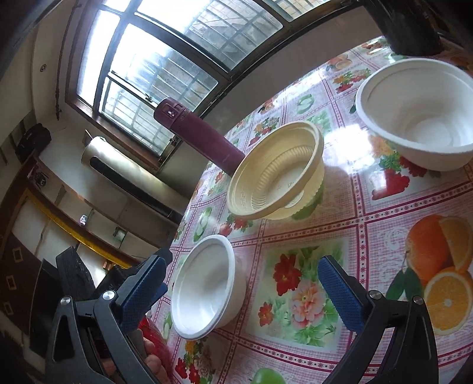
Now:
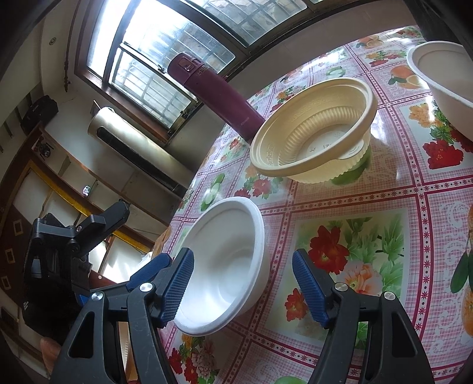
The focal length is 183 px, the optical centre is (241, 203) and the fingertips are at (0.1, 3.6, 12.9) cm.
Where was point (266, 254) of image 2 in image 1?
[241, 277]
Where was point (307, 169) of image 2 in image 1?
[269, 213]
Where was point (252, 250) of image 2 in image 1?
[227, 275]
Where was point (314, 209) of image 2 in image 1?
[278, 241]
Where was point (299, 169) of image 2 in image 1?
[263, 214]
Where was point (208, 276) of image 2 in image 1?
[201, 297]
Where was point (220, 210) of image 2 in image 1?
[205, 245]
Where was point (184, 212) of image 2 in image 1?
[179, 243]
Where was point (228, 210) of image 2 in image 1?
[212, 245]
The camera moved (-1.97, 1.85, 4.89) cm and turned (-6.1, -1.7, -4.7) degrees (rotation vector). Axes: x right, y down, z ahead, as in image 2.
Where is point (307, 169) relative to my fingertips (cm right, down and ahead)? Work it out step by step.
Match in image 1: (269, 213)
Lens distortion: too large to triangulate
Estimated depth ≈ 11.7 cm
Right of the camera ≈ 4.5 cm
Down from the camera ≈ -2.3 cm
From the fingertips = (right, down, depth) − fingertips = (4.5, -2.3, 11.7) − (0.1, 3.6, 12.9) = (4.4, -5.9, -1.2) cm
Between the fingers? no
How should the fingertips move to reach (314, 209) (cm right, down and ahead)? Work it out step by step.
Match in image 1: (278, 241)
Lens distortion: too large to triangulate
Estimated depth ≈ 14.9 cm
Right of the camera ≈ 6.3 cm
Down from the camera ≈ 0.5 cm
From the fingertips = (right, down, depth) − fingertips = (6.3, 0.5, 14.9) − (0.1, 3.6, 12.9) = (6.2, -3.1, 2.0) cm
Between the fingers? no
